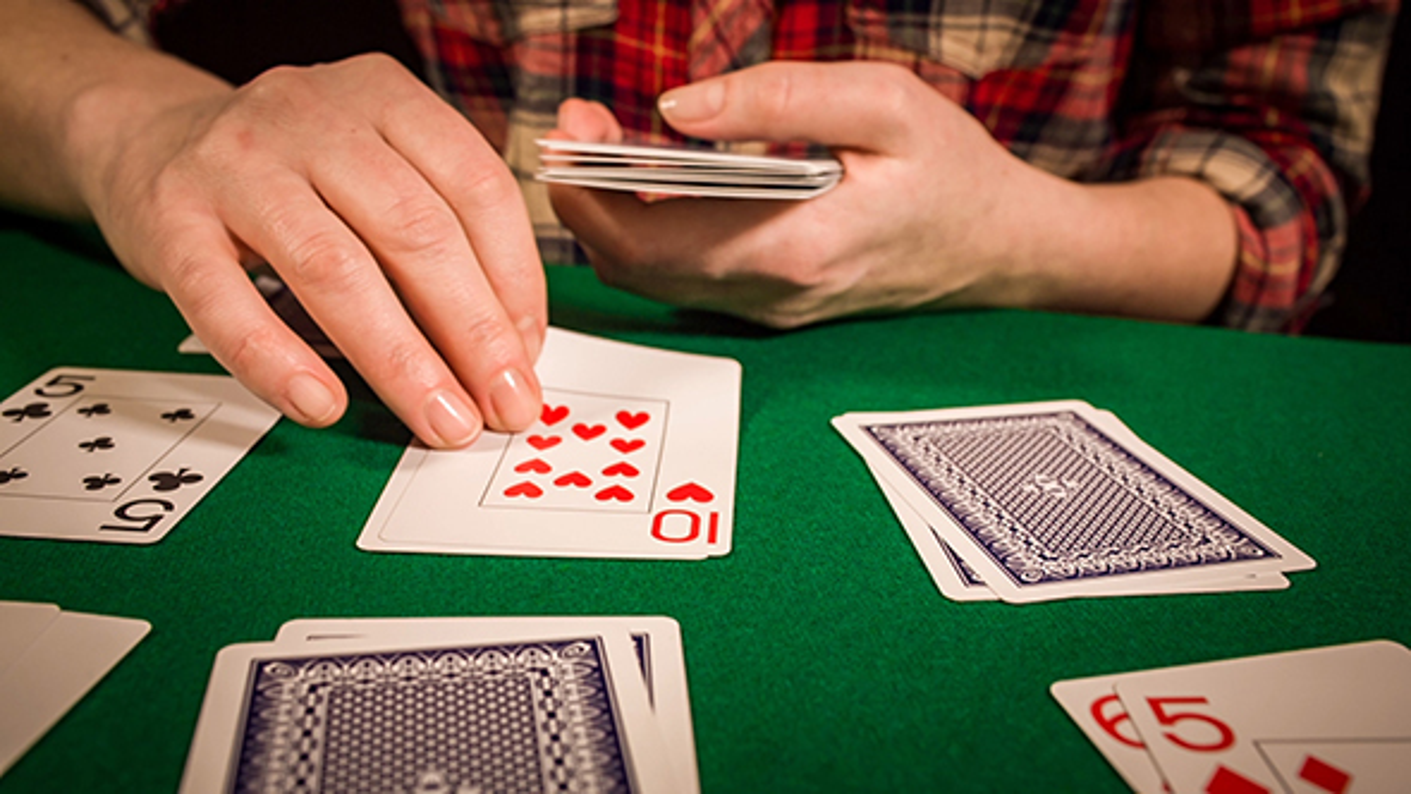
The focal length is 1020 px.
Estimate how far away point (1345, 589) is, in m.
0.173
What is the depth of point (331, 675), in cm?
14.2
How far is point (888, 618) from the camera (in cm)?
16.0
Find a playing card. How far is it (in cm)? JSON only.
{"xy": [1065, 503], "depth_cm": 19.1}
